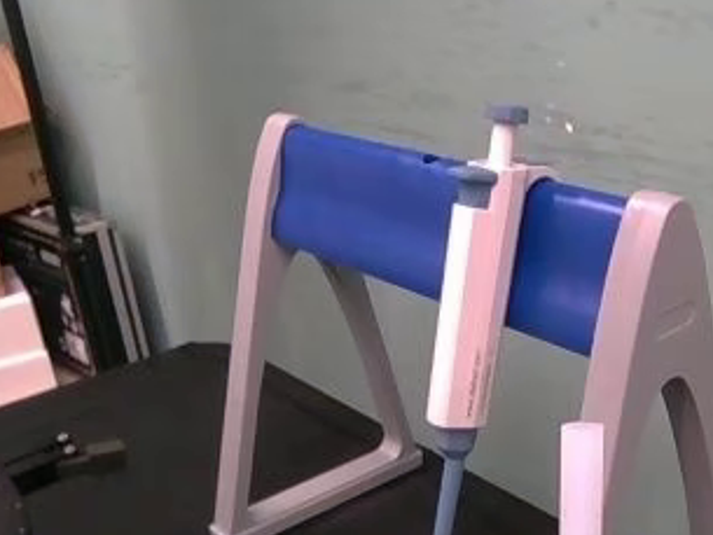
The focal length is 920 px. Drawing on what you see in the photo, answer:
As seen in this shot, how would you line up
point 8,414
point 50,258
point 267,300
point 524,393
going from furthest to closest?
1. point 50,258
2. point 524,393
3. point 8,414
4. point 267,300

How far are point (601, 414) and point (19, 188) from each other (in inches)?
66.63

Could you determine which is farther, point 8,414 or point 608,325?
point 8,414

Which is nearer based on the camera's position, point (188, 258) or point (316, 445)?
point (316, 445)

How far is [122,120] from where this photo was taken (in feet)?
5.487

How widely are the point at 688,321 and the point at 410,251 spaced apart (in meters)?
0.156

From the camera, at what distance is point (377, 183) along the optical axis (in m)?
0.499

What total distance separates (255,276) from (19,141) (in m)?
1.404

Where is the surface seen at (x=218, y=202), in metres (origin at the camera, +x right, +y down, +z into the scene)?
(-0.203, -0.096, 1.478)

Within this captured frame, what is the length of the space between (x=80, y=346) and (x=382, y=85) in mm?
1002

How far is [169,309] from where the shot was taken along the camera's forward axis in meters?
1.759

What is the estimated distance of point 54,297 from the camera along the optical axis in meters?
1.830

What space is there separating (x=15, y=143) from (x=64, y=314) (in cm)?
32.6

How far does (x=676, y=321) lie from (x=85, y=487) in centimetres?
50.4

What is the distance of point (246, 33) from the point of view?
1.275 metres

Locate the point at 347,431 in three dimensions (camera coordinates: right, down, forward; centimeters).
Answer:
(-0.7, 13.4, 75.7)

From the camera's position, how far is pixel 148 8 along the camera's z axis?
4.826 ft

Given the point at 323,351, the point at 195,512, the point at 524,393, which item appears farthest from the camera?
the point at 323,351

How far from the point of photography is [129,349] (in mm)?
1861

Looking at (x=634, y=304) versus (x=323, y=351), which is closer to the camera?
(x=634, y=304)

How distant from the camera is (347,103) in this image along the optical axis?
3.735 feet

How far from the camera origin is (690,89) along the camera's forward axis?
2.437 feet

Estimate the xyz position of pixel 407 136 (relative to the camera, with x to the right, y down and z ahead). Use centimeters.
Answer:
(6.1, -14.6, 105.9)
